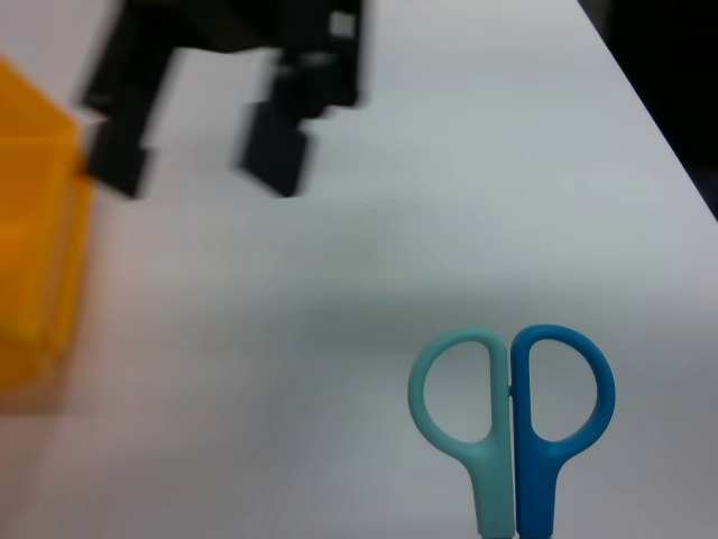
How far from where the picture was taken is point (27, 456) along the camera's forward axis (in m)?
0.30

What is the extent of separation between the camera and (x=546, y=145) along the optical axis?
0.44 metres

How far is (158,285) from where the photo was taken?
36.5 cm

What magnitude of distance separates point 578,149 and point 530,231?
0.08 metres

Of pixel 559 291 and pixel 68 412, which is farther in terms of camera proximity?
pixel 559 291

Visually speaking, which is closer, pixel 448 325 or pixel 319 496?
pixel 319 496

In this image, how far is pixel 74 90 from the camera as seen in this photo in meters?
0.47

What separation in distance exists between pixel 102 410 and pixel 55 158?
13.1cm

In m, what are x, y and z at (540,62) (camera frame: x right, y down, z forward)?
(0.135, -0.150, 0.492)

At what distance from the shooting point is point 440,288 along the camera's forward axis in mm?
366

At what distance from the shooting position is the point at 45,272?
1.021ft

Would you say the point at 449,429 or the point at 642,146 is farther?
the point at 642,146

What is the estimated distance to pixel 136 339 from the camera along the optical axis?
34.3 centimetres

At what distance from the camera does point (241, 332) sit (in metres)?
0.35

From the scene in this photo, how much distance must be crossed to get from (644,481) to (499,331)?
0.09 meters

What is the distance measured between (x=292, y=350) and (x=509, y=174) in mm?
180

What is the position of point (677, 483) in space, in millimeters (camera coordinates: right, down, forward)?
(142, 92, 301)
